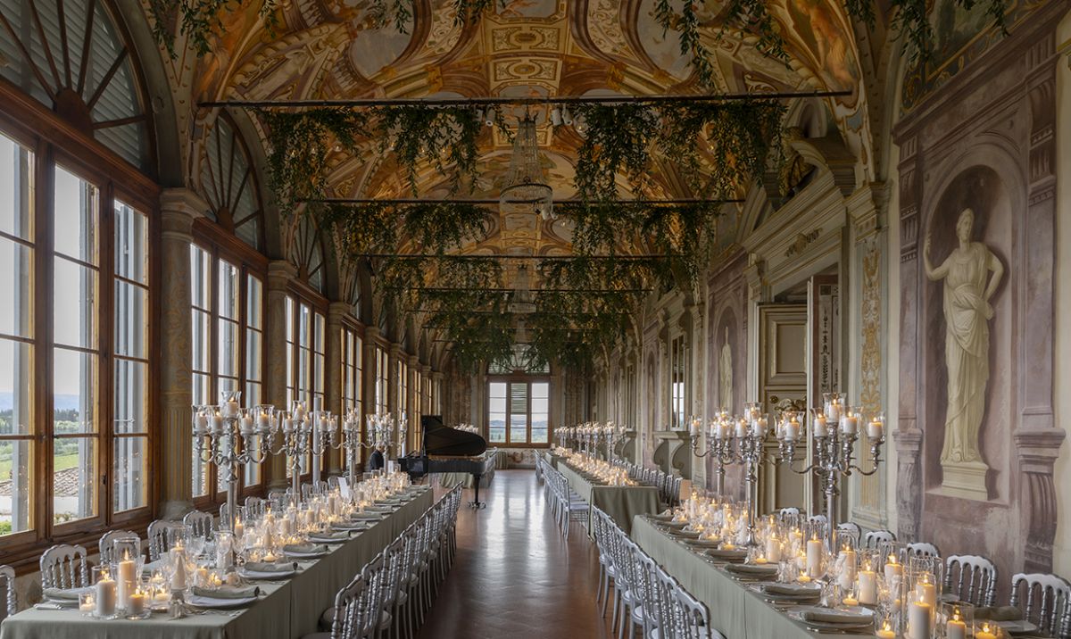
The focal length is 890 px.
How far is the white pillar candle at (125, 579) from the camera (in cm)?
429.3
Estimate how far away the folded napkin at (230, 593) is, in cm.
462.9
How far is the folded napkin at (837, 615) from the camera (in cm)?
423.4
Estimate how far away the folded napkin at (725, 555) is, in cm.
637.1
